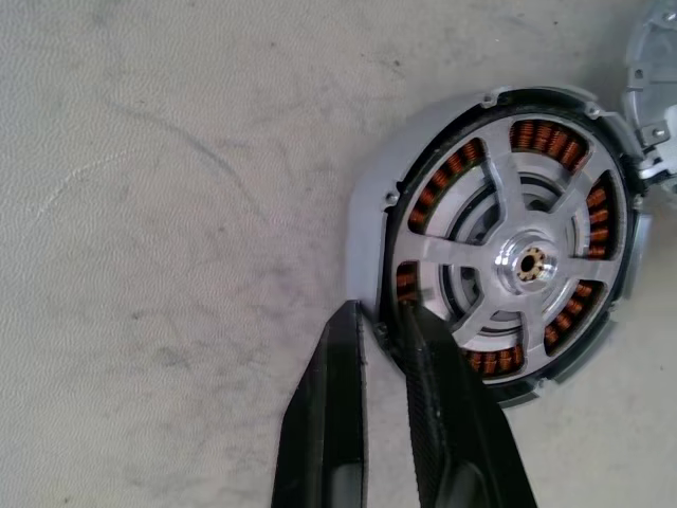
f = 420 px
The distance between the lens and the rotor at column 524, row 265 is 11cm.
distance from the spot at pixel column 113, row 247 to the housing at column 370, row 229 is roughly 7cm
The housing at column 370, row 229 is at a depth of 10cm.
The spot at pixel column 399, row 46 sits 13cm from the camera.
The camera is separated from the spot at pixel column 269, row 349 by 14cm.
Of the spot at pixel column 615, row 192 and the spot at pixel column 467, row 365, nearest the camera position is the spot at pixel column 467, row 365.
